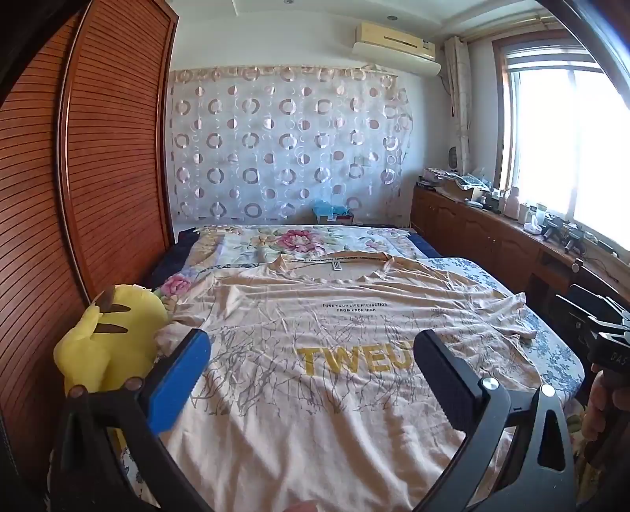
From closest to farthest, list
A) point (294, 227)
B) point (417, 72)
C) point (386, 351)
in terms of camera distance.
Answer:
point (386, 351), point (294, 227), point (417, 72)

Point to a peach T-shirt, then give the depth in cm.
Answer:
[334,354], 28.9 cm

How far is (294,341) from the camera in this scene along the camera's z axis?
0.309 metres

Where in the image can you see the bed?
(559,354)

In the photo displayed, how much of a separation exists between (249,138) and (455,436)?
2.162 metres

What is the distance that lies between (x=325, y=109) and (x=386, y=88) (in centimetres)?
63.3

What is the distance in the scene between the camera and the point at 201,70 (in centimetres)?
144.9

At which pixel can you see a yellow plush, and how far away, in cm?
(111, 339), 35.8 cm

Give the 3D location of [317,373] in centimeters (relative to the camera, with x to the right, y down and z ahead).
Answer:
(0.6, 13.0, 26.0)

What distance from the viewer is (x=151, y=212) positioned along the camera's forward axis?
0.976 m

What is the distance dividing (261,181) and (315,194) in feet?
1.606

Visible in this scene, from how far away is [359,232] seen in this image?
1500mm

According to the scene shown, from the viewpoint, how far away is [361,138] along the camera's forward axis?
6.337ft

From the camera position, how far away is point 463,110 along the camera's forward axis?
155.9cm

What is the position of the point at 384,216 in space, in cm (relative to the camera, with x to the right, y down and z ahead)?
(69.2, -44.2, 226.7)

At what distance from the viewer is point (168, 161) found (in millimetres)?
1757

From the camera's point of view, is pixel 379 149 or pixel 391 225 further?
pixel 391 225

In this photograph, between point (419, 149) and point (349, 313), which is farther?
point (419, 149)

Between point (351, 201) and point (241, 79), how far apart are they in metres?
1.516

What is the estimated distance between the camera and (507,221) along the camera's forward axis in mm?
1202
